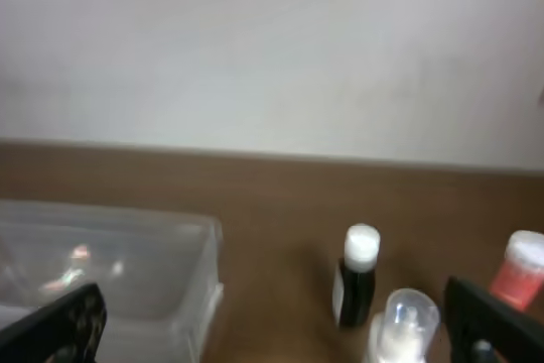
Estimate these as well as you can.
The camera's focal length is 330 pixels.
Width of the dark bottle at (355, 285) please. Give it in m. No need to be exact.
0.04 meters

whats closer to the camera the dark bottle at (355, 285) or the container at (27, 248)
the dark bottle

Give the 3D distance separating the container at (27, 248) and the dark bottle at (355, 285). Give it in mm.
394 millimeters

